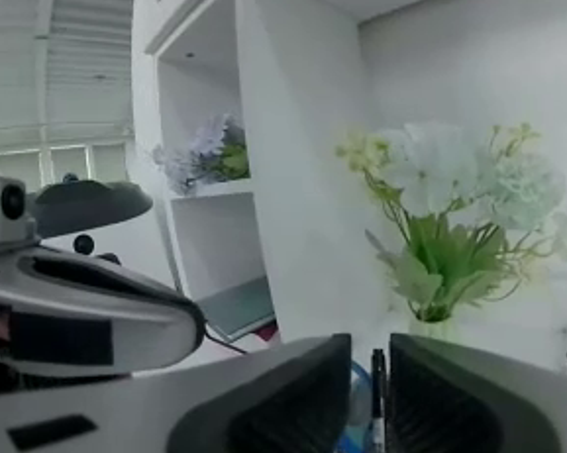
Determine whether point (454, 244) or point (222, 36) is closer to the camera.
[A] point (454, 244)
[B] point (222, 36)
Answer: A
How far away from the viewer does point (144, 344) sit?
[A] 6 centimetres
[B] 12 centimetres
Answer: B
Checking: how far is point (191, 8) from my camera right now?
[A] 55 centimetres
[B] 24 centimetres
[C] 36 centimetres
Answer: C
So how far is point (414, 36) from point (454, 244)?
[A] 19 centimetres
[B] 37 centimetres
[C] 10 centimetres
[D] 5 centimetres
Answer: B
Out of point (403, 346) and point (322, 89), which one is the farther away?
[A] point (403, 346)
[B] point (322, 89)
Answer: B
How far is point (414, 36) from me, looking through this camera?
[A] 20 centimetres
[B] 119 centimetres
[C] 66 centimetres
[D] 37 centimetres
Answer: D
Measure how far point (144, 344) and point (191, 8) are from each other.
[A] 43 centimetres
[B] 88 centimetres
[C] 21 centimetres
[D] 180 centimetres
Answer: A
